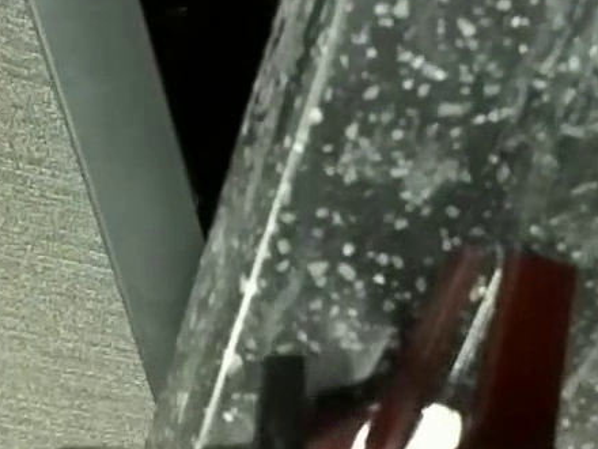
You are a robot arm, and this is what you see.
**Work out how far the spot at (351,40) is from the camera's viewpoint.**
It's 0.151 m away.

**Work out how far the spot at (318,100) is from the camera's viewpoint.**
It's 0.155 m away.

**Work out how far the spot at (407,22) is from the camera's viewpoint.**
It's 0.153 m away.

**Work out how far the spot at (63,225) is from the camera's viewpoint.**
It's 1.051 m away.

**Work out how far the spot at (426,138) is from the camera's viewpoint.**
It's 0.160 m away.

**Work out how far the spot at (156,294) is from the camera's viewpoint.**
It's 0.223 m away.

